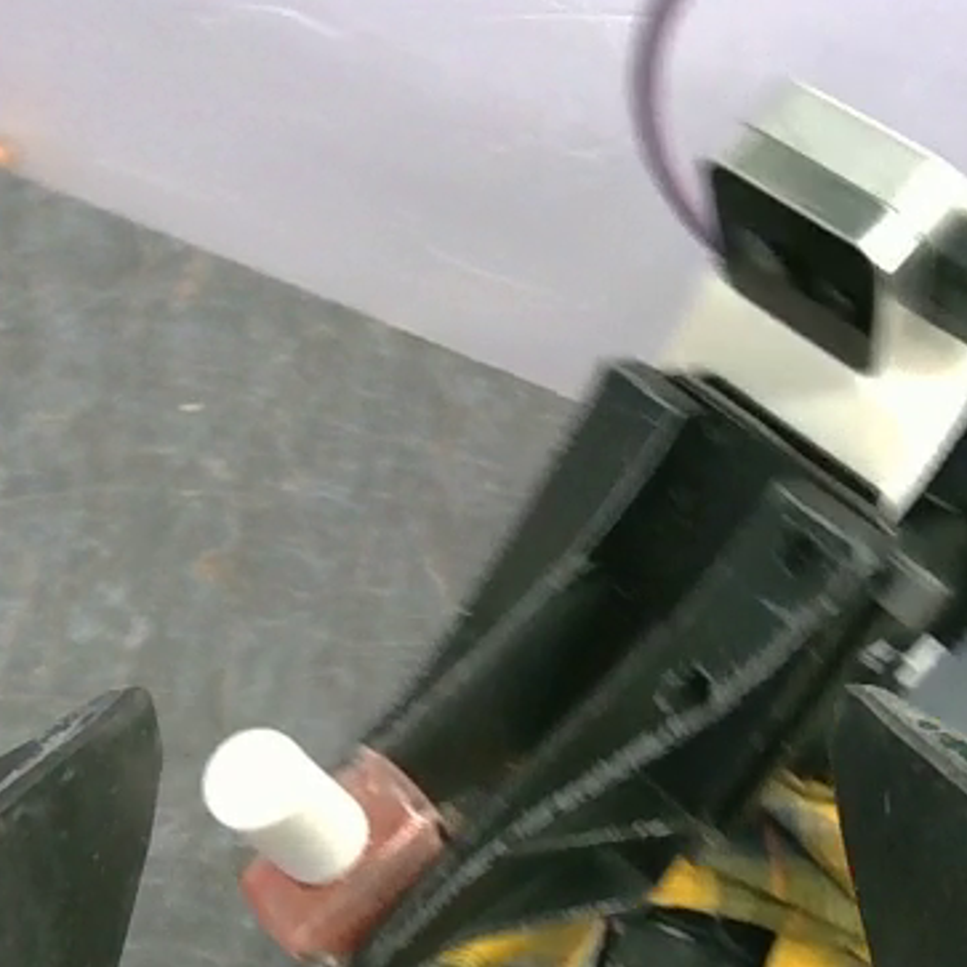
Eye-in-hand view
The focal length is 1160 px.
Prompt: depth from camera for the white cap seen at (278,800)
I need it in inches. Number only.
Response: 6.6

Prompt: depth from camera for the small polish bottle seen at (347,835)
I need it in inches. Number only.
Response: 7.4

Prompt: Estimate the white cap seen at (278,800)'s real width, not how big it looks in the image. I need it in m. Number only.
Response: 0.015

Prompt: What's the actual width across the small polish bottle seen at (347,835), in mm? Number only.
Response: 32

